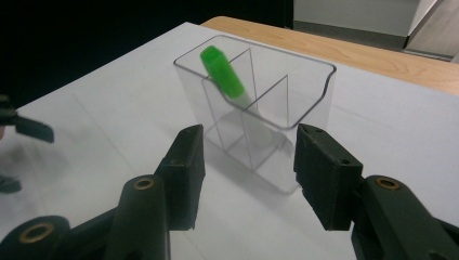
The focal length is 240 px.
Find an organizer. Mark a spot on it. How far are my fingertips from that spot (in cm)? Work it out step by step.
Where the fingertips would meet: at (247, 147), depth ≈ 11.2 cm
Organizer: at (286, 78), depth ≈ 20.9 cm
Ahead = object depth − fingertip depth = 20.9 − 11.2 = 9.7 cm
Right of the fingertips ≈ 4.2 cm
Down from the fingertips ≈ -5.5 cm
Straight-line distance = √(ahead² + right² + down²) = √(9.7² + 4.2² + (-5.5)²) = 11.9 cm
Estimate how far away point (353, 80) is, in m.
0.301
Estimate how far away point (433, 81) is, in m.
0.299
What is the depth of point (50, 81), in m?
0.736
